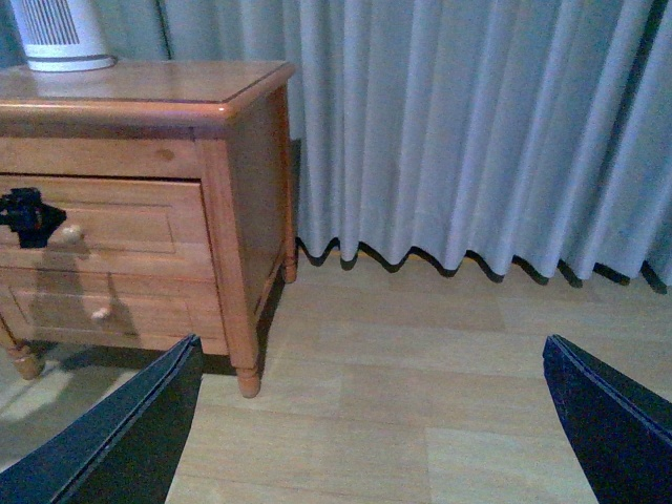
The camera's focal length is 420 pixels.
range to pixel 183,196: 546mm
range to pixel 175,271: 611mm
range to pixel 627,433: 76mm
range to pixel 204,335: 677mm
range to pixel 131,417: 72mm
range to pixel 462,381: 788mm
